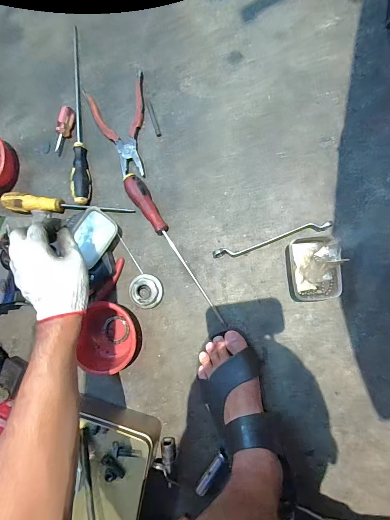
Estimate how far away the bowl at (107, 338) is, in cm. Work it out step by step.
Edge pixels: (108, 301), (108, 375)
True span across the view: about 12.9 cm
Apparent span = 375 - 301 = 74 px
Focal length: about 290 px
Distance = focal length * true span / apparent span = 290 * 12.9 / 74 = 50.6 cm
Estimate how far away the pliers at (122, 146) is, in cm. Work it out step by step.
Edge pixels: (139, 70), (143, 177)
True span across the view: about 19.5 cm
Apparent span = sqrt((143 - 139)^2 + (177 - 70)^2) = 107 px
Distance = focal length * true span / apparent span = 290 * 19.5 / 107 = 52.9 cm
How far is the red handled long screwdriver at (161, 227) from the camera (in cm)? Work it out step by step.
Edge pixels: (133, 174), (221, 323)
True span across the view: about 29.5 cm
Apparent span = sqrt((221 - 133)^2 + (323 - 174)^2) = 173 px
Distance = focal length * true span / apparent span = 290 * 29.5 / 173 = 49.5 cm
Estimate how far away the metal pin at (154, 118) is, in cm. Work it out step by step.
Edge pixels: (147, 98), (159, 137)
True span across the view: about 7.2 cm
Apparent span = sqrt((159 - 147)^2 + (137 - 98)^2) = 41 px
Distance = focal length * true span / apparent span = 290 * 7.2 / 41 = 50.9 cm
